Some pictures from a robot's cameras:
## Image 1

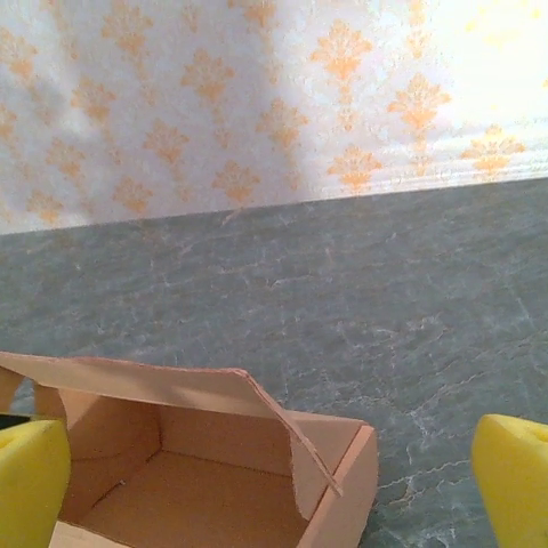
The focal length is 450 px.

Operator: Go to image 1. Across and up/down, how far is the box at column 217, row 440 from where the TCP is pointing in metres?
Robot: 0.031 m left and 0.143 m down, roughly.
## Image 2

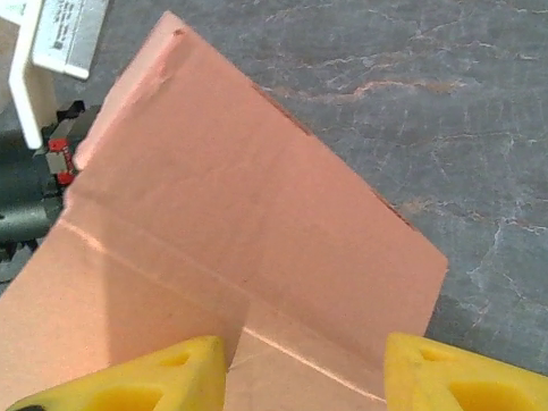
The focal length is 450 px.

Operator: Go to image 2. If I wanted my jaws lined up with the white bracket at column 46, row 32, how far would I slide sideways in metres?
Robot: Roughly 0.106 m left for the white bracket at column 46, row 32.
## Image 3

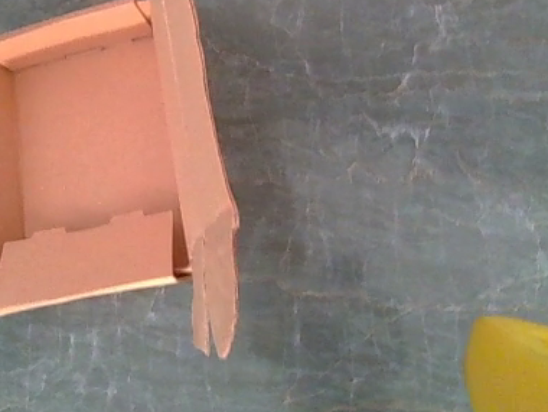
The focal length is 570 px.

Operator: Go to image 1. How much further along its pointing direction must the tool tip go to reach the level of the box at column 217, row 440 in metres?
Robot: I'd say 0.134 m.
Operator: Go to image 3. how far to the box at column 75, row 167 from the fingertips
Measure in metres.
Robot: About 0.257 m straight-line.
